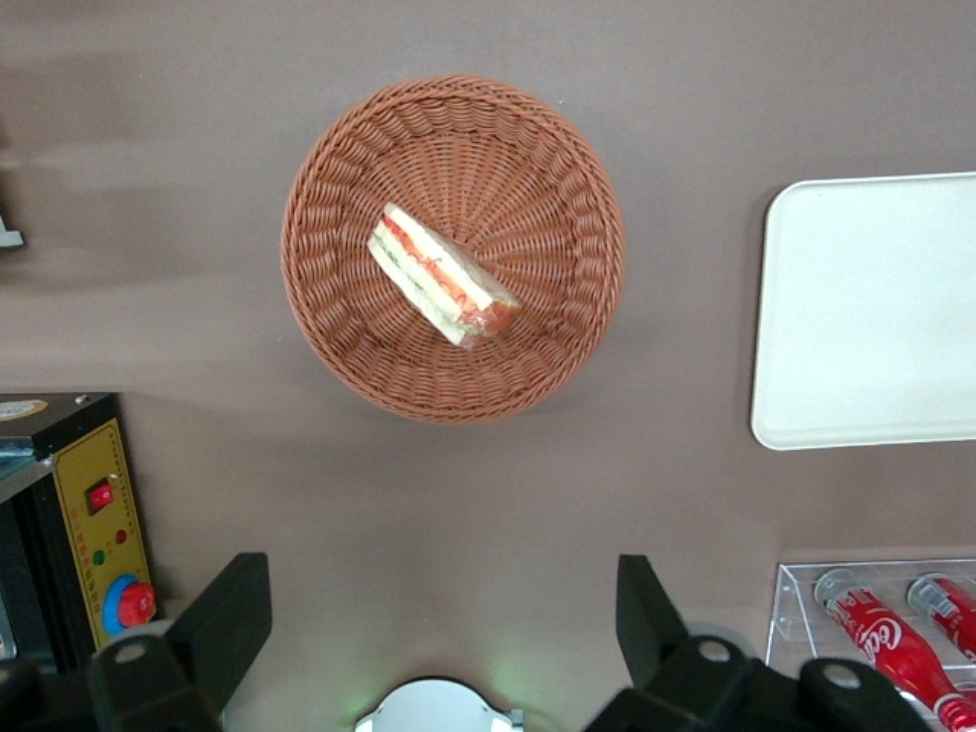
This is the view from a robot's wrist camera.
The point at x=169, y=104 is zero centimetres above the table.
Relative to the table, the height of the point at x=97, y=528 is eight centimetres.
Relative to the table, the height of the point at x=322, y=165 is five centimetres.
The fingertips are forty-two centimetres off the table.
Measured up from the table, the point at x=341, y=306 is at two centimetres.
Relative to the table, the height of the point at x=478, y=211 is two centimetres.
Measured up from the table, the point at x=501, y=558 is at zero centimetres.
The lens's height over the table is fifty-six centimetres.
